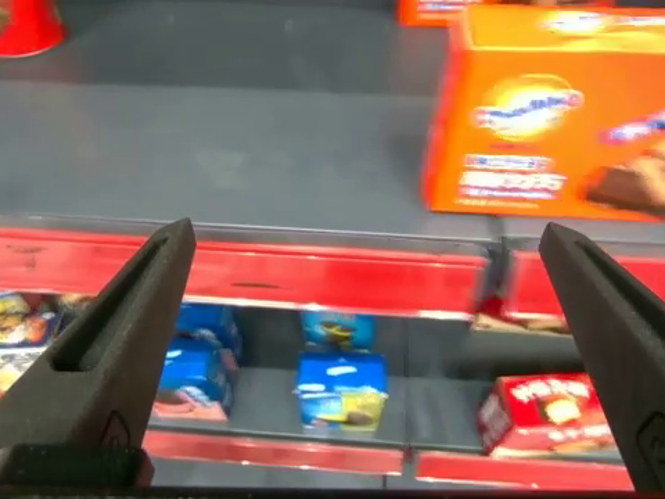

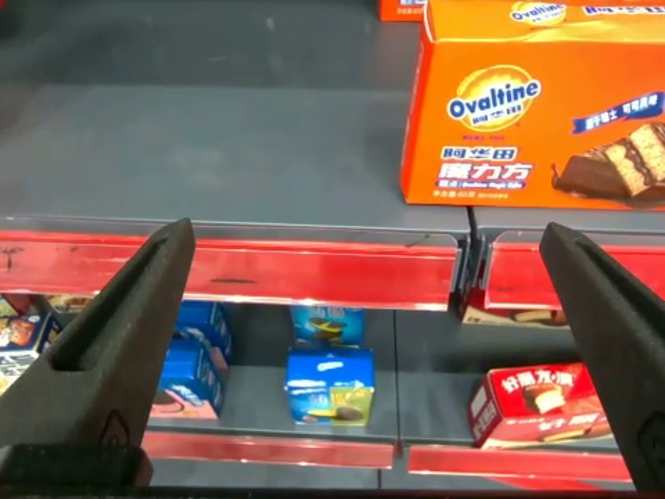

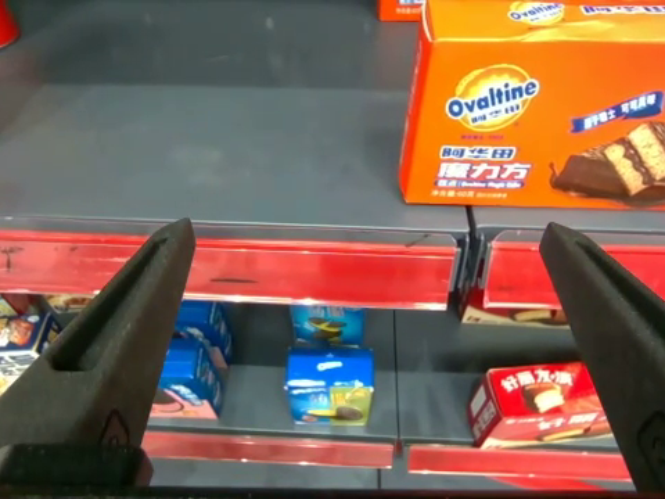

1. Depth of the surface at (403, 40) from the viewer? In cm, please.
~35.1 centimeters
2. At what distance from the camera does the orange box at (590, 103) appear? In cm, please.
~19.0 centimeters
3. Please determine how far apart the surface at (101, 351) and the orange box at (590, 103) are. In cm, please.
~20.2 centimeters
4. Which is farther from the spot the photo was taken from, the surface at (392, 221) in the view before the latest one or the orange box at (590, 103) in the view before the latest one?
the surface at (392, 221) in the view before the latest one
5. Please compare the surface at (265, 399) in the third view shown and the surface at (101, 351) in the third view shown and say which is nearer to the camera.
the surface at (101, 351) in the third view shown
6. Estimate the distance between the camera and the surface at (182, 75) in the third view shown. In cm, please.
~32.4 centimeters
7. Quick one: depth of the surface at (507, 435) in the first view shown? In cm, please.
~45.2 centimeters
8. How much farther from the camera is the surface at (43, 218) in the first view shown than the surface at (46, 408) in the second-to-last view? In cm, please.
16.7 centimeters
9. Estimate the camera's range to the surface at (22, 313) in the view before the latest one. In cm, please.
~49.4 centimeters
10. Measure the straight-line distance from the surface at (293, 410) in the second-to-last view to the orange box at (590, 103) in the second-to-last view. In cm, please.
~41.0 centimeters
